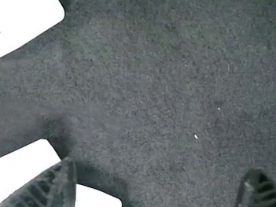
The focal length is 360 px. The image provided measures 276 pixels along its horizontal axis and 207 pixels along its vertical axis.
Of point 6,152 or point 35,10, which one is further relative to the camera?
point 6,152

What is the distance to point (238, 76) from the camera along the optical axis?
18.3cm

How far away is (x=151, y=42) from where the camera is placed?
0.179 meters

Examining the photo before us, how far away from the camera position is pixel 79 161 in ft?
0.652

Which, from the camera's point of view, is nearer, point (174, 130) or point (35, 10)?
point (35, 10)

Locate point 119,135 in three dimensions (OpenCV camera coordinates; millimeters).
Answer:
(-10, 17, 194)

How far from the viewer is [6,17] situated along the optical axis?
164mm

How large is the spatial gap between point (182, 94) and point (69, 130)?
64 millimetres

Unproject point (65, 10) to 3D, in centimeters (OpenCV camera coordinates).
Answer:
(-3.6, -4.6, 17.6)

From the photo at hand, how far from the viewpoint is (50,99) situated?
0.621ft

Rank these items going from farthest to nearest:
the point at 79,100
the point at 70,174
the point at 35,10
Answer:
the point at 79,100, the point at 35,10, the point at 70,174

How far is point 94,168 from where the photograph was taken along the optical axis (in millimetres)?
199

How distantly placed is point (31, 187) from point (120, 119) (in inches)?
3.42

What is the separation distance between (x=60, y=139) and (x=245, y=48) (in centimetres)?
10.6

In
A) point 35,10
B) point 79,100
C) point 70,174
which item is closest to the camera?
point 70,174

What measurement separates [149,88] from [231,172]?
0.064 meters

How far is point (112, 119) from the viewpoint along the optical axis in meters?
0.191

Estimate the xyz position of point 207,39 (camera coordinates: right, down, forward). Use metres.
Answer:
(0.033, -0.030, 0.178)

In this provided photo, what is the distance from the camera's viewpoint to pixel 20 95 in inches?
7.45

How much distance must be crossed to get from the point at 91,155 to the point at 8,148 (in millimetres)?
49

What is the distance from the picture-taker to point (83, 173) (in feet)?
0.659
